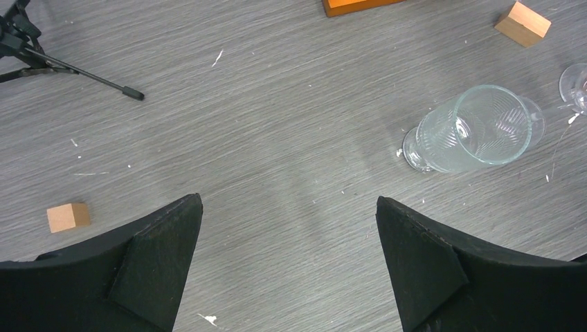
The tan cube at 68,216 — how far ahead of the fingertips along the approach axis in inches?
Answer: approximately 2.8 in
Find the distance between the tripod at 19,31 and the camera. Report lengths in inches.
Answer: approximately 11.1 in
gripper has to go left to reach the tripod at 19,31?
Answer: yep
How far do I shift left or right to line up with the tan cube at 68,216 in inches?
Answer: left 8.7 in
